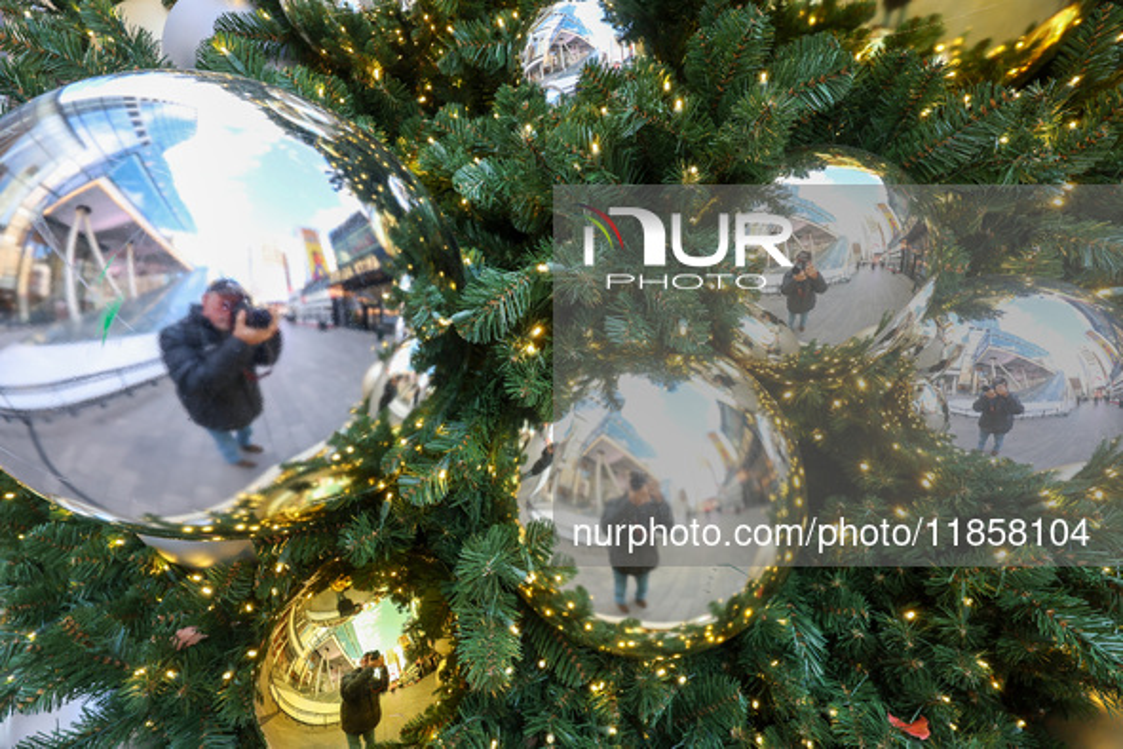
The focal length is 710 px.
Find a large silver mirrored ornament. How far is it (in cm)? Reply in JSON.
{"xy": [671, 489], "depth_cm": 44.5}
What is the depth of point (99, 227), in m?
0.36
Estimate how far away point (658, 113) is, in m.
0.47
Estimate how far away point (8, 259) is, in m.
0.36
